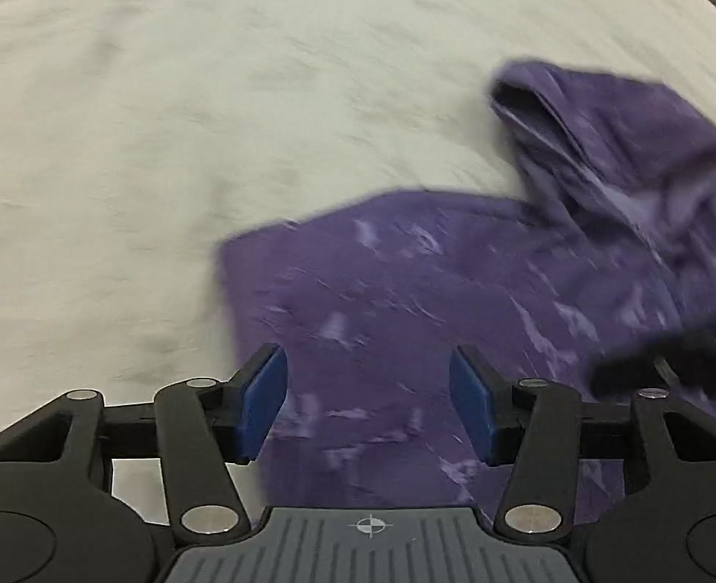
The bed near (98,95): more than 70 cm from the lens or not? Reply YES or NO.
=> NO.
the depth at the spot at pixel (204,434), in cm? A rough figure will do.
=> 8 cm.
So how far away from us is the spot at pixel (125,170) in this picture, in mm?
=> 267 mm.
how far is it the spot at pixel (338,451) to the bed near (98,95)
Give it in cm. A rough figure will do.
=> 25 cm.
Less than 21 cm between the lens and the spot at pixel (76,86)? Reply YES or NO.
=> NO.
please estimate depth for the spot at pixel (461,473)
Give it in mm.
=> 205 mm.
